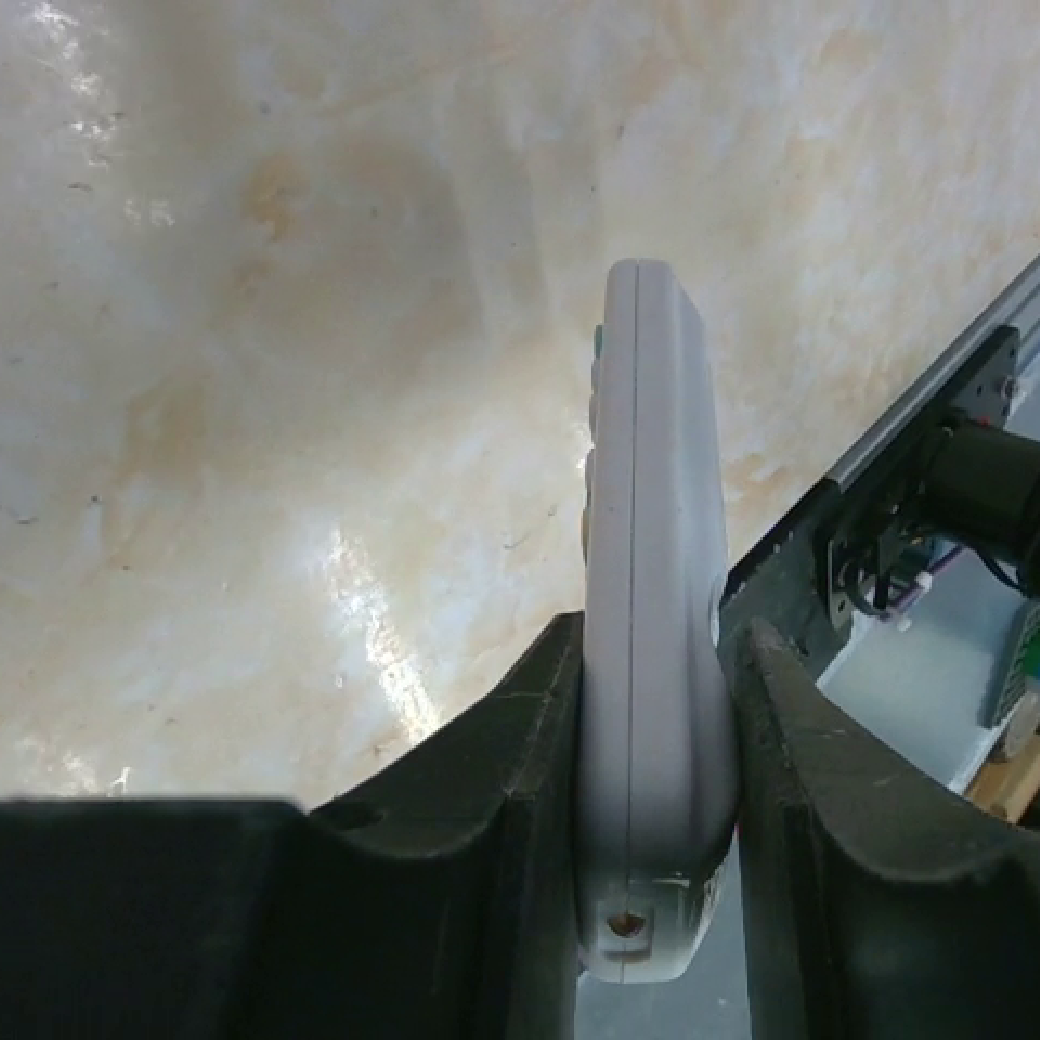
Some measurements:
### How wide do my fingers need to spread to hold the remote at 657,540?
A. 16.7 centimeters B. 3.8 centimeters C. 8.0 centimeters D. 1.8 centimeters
D

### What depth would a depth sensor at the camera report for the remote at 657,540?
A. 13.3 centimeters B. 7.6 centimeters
A

